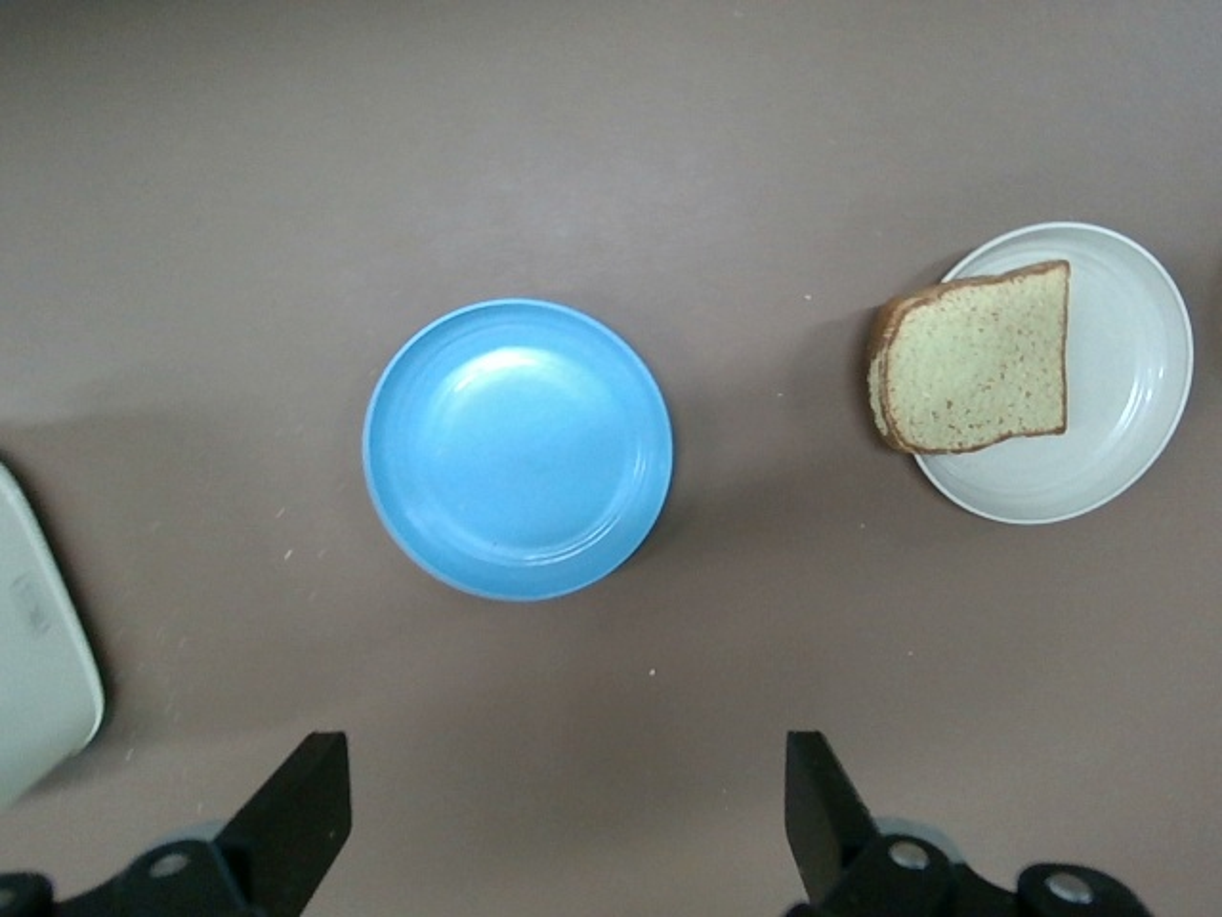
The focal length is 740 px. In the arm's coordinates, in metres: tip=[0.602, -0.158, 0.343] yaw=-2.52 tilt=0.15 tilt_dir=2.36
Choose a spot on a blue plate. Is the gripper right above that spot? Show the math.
Blue plate: pixel (520, 449)
Going straight down, the gripper lands at: (588, 441)
Error right in the image ≈ -0.047 m
Error up in the image ≈ -0.005 m
Image right, in the arm's axes = (cos(yaw), sin(yaw)) = (cos(-2.52), sin(-2.52)) = (-0.813, -0.582)
Image up, in the arm's axes = (-sin(yaw), cos(yaw)) = (0.582, -0.813)
Move = error right × image right + error up × image up = -0.047 × (-0.813, -0.582) + (-0.005) × (0.582, -0.813) = (0.035, 0.031) m
New position = tip + move = (0.602, -0.158) + (0.035, 0.031) = (0.637, -0.127) m
Distance to move = √(0.035² + 0.031²) = 0.047 m
Lined up (within 0.02 m)? 0.047 ≥ 0.02, so no
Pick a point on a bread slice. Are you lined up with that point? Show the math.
Bread slice: pixel (965, 377)
Going straight down, the gripper lands at: (588, 441)
Error right in the image ≈ 0.241 m
Error up in the image ≈ 0.041 m
Image right, in the arm's axes = (cos(yaw), sin(yaw)) = (cos(-2.52), sin(-2.52)) = (-0.813, -0.582)
Image up, in the arm's axes = (-sin(yaw), cos(yaw)) = (0.582, -0.813)
Move = error right × image right + error up × image up = 0.241 × (-0.813, -0.582) + 0.041 × (0.582, -0.813) = (-0.172, -0.174) m
New position = tip + move = (0.602, -0.158) + (-0.172, -0.174) = (0.430, -0.332) m
Distance to move = √((-0.172)² + (-0.174)²) = 0.245 m
Lined up (within 0.02 m)? 0.245 ≥ 0.02, so no
